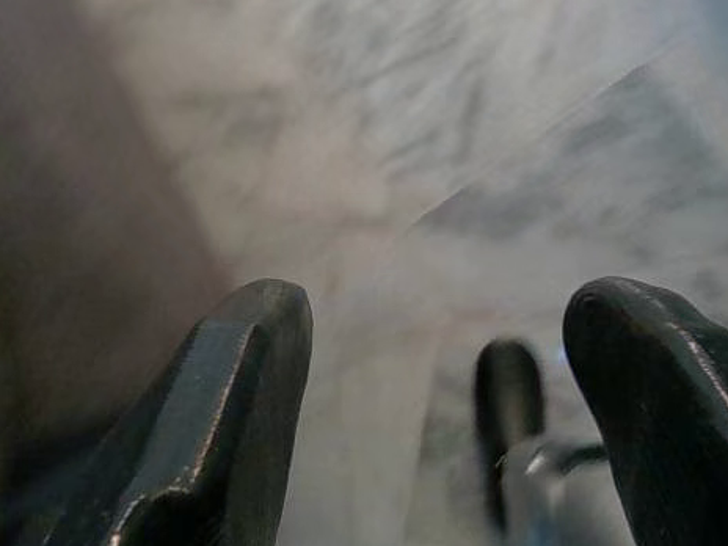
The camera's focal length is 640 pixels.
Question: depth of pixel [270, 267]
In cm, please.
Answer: 69.8 cm

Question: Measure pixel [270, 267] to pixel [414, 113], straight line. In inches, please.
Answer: 9.0 in

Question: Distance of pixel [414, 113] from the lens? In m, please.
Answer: 0.682 m

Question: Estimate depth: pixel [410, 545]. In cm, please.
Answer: 65.7 cm

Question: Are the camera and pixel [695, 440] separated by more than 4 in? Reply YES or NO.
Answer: NO

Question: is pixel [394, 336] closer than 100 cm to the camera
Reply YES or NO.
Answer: YES

